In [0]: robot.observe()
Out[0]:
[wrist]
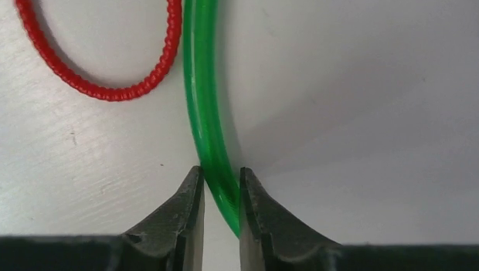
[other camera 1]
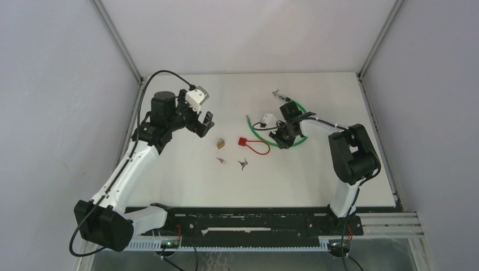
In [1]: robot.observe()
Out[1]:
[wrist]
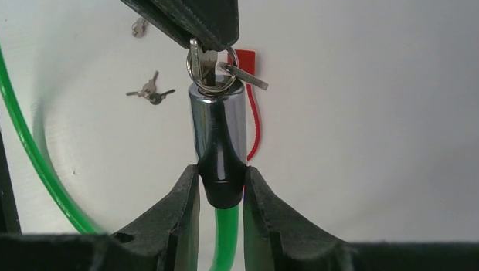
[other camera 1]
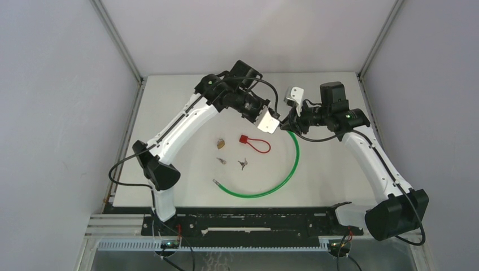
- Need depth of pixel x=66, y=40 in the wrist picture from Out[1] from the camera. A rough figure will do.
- About 0.40 m.
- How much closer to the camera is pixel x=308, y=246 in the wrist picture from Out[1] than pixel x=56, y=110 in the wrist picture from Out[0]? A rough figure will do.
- 0.07 m.
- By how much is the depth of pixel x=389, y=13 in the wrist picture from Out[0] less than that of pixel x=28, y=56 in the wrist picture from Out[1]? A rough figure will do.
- 0.27 m.
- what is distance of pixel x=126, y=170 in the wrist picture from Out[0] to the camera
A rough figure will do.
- About 0.15 m.
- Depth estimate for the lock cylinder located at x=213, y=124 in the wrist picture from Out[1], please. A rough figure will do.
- About 0.12 m.
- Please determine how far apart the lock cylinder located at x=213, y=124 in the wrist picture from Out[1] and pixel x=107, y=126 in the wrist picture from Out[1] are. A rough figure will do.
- About 0.30 m.
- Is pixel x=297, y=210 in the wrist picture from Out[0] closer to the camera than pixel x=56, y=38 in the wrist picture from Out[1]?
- Yes.
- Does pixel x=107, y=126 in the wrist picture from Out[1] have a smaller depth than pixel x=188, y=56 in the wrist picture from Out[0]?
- No.
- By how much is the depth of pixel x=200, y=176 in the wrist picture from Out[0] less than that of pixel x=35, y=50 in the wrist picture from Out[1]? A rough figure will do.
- 0.27 m.
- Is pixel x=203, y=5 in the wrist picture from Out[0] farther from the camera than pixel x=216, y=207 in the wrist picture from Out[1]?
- No.
